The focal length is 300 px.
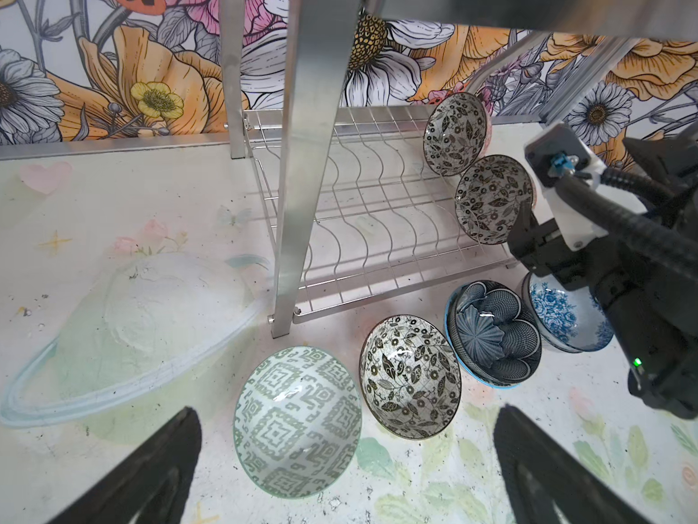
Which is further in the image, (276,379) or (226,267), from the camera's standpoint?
(226,267)

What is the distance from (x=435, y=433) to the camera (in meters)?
0.309

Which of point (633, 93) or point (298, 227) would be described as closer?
point (298, 227)

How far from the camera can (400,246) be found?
18.35 inches

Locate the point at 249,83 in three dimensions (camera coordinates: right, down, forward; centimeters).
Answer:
(-14.7, -24.7, 44.6)

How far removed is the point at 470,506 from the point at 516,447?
335 millimetres

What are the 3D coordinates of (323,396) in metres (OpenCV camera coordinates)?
(-0.028, 0.137, 0.339)

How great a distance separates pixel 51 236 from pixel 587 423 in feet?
2.332

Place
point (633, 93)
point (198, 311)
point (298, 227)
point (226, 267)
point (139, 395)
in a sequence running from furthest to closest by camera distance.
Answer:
1. point (633, 93)
2. point (226, 267)
3. point (198, 311)
4. point (139, 395)
5. point (298, 227)

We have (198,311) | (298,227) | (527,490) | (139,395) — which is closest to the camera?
(527,490)

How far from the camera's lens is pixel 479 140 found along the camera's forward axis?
481mm

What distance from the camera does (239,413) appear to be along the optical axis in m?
0.284

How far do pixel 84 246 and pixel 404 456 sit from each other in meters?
0.434

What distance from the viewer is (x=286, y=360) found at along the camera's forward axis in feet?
1.050

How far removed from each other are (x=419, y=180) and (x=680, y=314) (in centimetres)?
41.1

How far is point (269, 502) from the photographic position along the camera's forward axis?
303 mm

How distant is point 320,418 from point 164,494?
27.3 cm

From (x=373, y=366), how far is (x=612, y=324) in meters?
0.231

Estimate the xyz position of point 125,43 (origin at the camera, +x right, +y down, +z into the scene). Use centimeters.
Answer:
(-26.5, -24.2, 35.6)

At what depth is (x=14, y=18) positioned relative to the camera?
0.307 meters

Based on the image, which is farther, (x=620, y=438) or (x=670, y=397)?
(x=620, y=438)

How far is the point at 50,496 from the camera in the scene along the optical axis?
0.883ft

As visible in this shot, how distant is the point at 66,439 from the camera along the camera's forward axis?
0.286 metres
